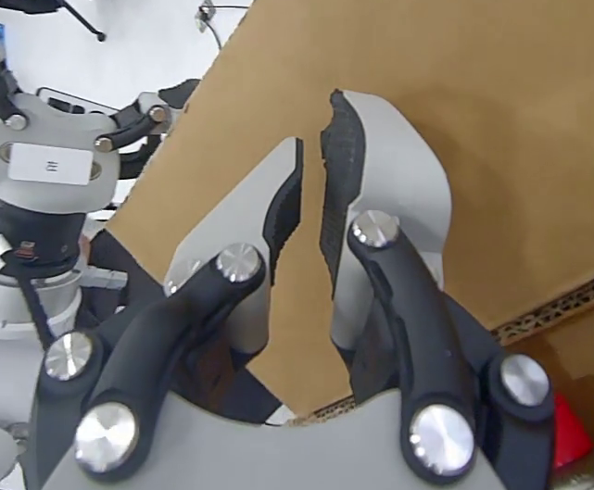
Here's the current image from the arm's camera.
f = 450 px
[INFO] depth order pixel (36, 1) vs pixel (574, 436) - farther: pixel (36, 1)
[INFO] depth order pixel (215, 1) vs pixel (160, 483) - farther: pixel (215, 1)
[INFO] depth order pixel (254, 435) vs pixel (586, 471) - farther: pixel (586, 471)
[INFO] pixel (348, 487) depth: 72 mm
